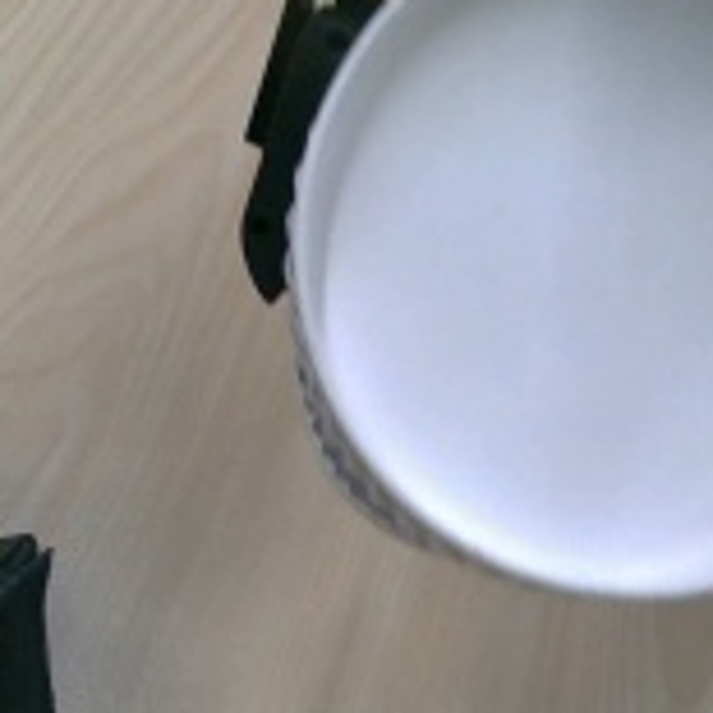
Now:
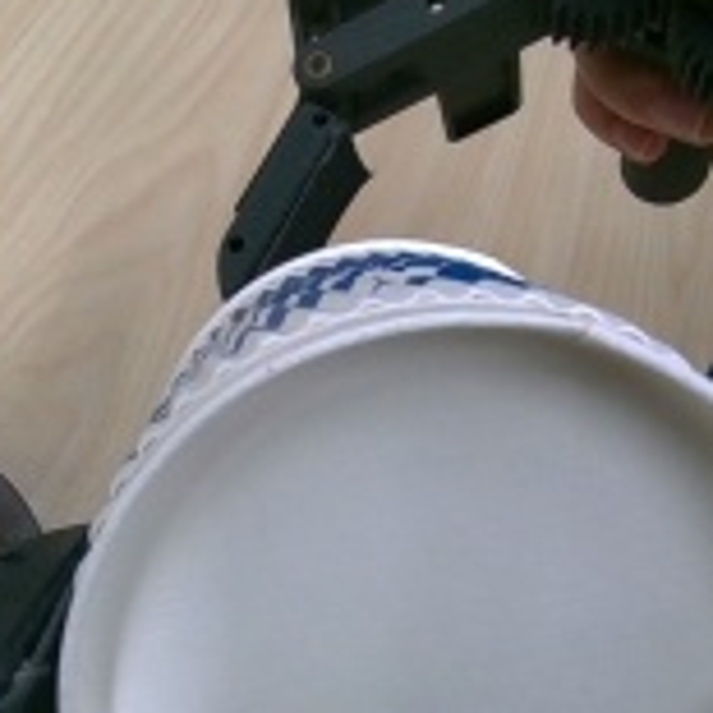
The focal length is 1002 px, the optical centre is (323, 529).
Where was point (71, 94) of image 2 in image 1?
[66, 73]
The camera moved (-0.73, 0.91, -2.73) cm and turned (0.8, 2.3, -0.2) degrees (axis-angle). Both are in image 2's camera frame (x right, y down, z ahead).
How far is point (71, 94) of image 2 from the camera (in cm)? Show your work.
In image 1: (66, 73)
Lens distortion: small
Without the rotation = (66, 73) rotated by (-0.8, -2.3, 0.2) degrees = (26, 84)
Parallax in x = 26 - 71 = -45 px
Pixels from centre = 26 - 323 = -297 px
Depth = (focal length * move right - pixels from centre * move ahead) / parallax = (1002 * (-0.73) - (-297) * (-2.73)) / (-45) = (-731.46 - 810.81) / (-45) = -1542.27 / (-45) = 34.3 cm
